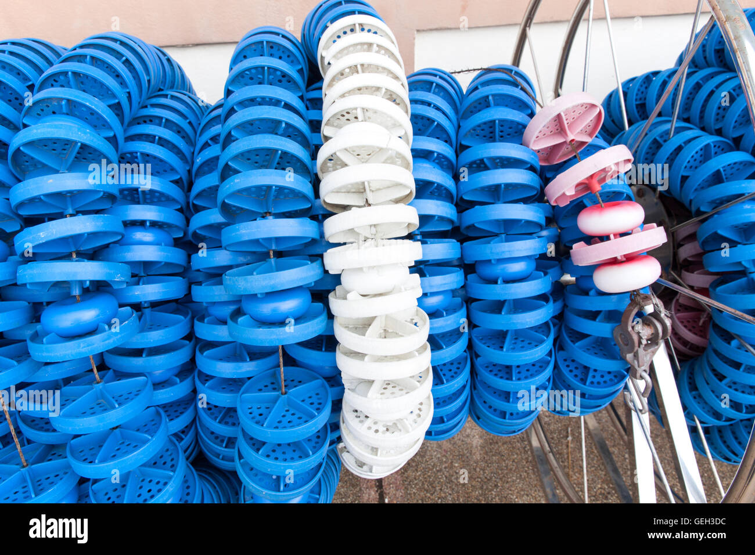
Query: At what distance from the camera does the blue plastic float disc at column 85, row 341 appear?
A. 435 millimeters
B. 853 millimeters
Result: A. 435 millimeters
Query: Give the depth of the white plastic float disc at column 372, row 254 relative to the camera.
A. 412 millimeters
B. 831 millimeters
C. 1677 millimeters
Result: A. 412 millimeters
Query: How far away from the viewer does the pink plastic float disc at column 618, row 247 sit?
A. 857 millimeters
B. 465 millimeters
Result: B. 465 millimeters
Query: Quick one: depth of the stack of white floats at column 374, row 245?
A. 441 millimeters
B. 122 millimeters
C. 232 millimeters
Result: A. 441 millimeters
